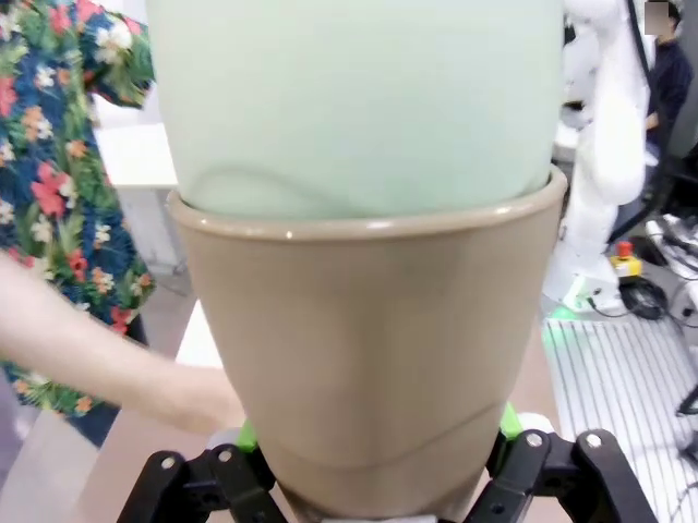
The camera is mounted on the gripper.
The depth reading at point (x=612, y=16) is 46 cm.
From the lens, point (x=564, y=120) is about 198 cm away.
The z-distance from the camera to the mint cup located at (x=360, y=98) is 5 cm.
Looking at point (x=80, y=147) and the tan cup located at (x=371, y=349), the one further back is point (x=80, y=147).
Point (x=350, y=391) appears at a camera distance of 7 cm.
